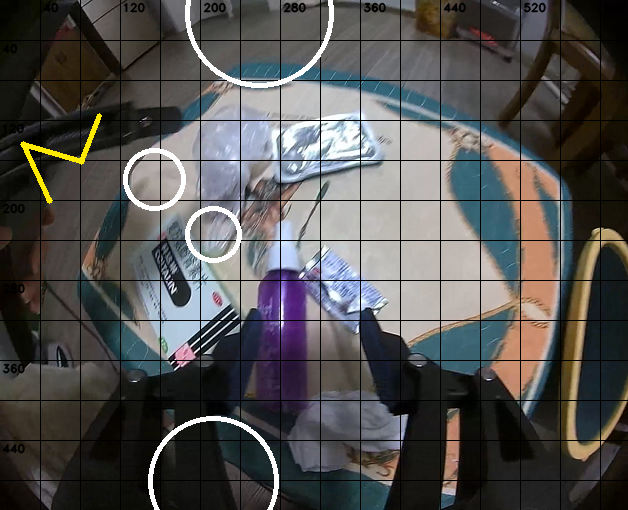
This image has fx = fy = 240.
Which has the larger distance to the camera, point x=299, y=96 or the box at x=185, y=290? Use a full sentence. Comparing the box at x=185, y=290 and point x=299, y=96, the more distant object is point x=299, y=96.
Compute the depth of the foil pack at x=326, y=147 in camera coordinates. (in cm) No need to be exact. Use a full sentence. Looking through the camera, the foil pack at x=326, y=147 is about 19 centimetres away.
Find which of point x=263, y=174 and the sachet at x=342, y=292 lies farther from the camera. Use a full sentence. Comparing point x=263, y=174 with the sachet at x=342, y=292, the object at greater depth is point x=263, y=174.
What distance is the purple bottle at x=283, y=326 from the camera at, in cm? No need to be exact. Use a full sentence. From the look of it, the purple bottle at x=283, y=326 is 14 centimetres from the camera.
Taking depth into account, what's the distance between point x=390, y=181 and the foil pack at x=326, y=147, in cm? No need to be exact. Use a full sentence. The Euclidean distance from point x=390, y=181 to the foil pack at x=326, y=147 measures 6 centimetres.
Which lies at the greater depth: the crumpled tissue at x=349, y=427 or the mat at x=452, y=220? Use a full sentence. For the crumpled tissue at x=349, y=427 versus the mat at x=452, y=220, the deeper object is the mat.
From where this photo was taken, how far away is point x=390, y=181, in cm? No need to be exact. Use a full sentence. Relative to the camera, point x=390, y=181 sits at a depth of 19 centimetres.
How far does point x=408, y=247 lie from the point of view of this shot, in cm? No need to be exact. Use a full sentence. From the look of it, point x=408, y=247 is 17 centimetres from the camera.
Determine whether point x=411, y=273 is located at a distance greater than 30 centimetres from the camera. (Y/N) N
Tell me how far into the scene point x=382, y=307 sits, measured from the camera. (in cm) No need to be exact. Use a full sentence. The z-distance from the camera to point x=382, y=307 is 16 centimetres.
